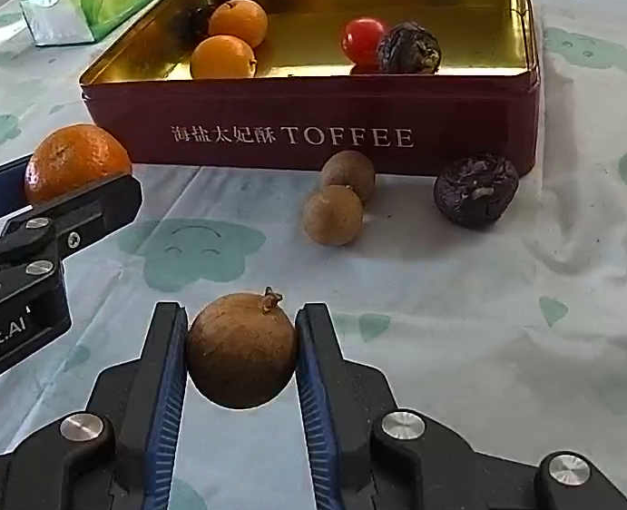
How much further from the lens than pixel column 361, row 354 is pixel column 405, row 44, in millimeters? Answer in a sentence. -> The depth of pixel column 405, row 44 exceeds that of pixel column 361, row 354 by 78 millimeters.
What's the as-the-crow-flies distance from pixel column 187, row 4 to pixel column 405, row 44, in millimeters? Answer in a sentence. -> Between pixel column 187, row 4 and pixel column 405, row 44, the distance is 185 millimeters.
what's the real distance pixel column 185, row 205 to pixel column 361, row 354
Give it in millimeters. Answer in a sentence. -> The vector from pixel column 185, row 205 to pixel column 361, row 354 has a length of 122 millimeters.
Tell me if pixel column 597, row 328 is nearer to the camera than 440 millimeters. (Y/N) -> Y
